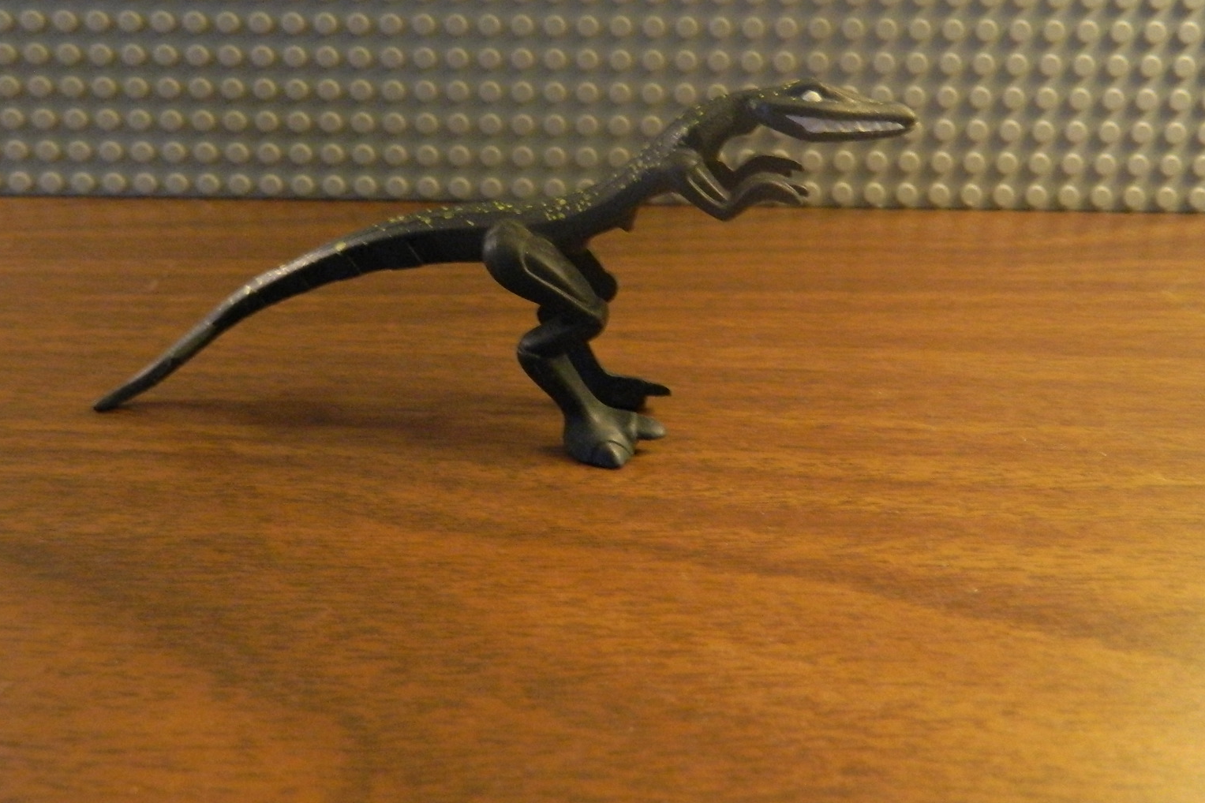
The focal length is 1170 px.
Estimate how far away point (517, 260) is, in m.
0.143
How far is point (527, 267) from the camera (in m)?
0.143
